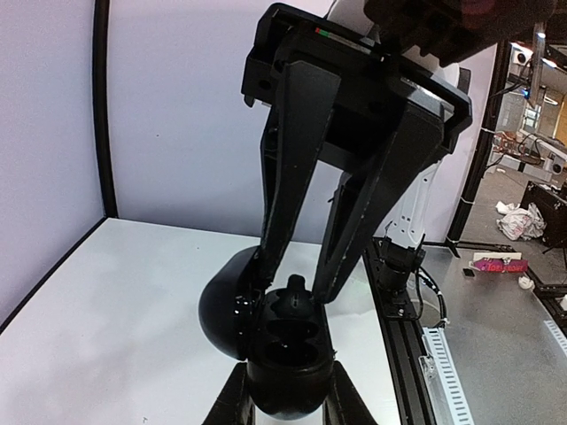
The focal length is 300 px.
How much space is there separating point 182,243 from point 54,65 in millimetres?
527

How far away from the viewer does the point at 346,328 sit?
20.58 inches

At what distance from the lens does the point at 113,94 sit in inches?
26.65

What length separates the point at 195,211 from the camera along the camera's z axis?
2.692ft

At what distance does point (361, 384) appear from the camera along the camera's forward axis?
0.41 meters

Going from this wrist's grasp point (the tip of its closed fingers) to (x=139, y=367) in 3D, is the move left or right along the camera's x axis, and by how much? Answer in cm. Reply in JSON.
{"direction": "left", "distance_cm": 21.8}

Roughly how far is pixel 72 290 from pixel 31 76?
0.45 meters

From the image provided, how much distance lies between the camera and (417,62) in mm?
107

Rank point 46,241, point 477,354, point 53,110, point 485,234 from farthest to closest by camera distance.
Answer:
point 485,234 → point 46,241 → point 53,110 → point 477,354

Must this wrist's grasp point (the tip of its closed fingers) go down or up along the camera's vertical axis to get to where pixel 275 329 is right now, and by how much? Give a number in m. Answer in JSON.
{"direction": "up", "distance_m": 0.020}

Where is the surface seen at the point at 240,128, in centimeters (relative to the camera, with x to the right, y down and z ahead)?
(-8.7, -20.4, 70.9)

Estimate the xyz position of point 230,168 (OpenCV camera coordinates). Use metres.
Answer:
(-0.117, -0.114, 0.758)

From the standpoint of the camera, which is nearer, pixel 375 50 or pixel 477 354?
pixel 375 50

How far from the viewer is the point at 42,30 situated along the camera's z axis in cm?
41.1

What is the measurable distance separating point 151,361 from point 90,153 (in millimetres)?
580

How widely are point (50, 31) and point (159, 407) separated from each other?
2.415 feet

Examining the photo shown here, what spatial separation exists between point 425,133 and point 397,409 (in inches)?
17.38

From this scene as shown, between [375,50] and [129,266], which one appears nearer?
[375,50]

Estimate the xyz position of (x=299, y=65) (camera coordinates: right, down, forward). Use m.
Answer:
(0.008, -0.051, 0.095)

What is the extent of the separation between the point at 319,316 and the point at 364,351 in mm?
457

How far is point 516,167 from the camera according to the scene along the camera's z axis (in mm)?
640

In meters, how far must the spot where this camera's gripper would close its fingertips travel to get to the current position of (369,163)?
0.08

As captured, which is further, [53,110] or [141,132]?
[141,132]

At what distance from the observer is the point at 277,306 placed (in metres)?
0.09

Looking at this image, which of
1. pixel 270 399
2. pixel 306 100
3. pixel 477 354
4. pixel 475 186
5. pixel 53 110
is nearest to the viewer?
pixel 270 399

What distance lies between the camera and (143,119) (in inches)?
27.82

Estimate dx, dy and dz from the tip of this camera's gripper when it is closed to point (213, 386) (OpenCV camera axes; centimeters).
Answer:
(-9.6, 20.2, 30.1)
